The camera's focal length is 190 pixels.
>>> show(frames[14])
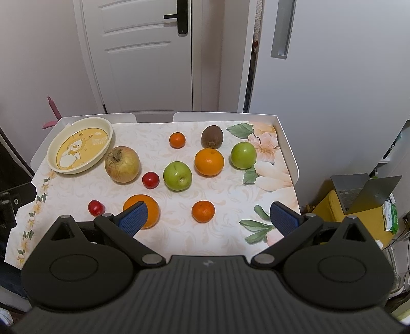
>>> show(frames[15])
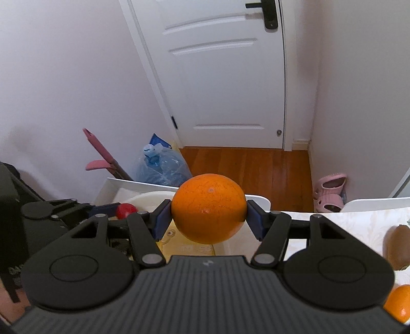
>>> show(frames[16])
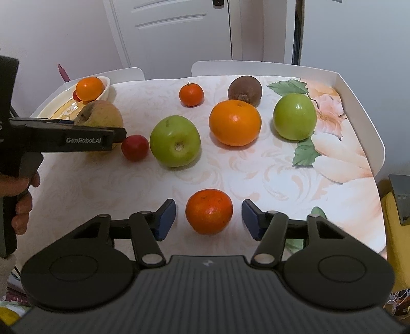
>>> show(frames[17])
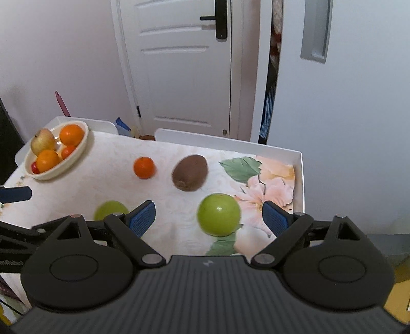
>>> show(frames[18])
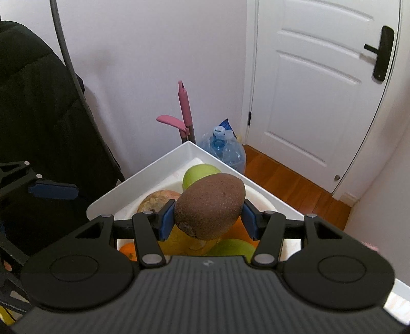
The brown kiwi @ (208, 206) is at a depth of 0.12 metres.
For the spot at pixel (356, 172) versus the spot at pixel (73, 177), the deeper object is the spot at pixel (356, 172).
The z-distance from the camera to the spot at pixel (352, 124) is 0.78 metres.
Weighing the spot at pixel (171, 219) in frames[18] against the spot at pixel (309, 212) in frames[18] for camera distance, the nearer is the spot at pixel (171, 219) in frames[18].
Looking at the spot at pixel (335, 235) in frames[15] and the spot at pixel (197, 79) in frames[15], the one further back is the spot at pixel (197, 79) in frames[15].
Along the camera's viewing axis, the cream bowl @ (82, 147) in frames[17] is 0.35 metres out.
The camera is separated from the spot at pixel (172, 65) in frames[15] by 1.00 metres.
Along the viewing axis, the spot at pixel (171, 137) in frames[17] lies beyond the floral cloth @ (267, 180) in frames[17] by 0.06 metres.
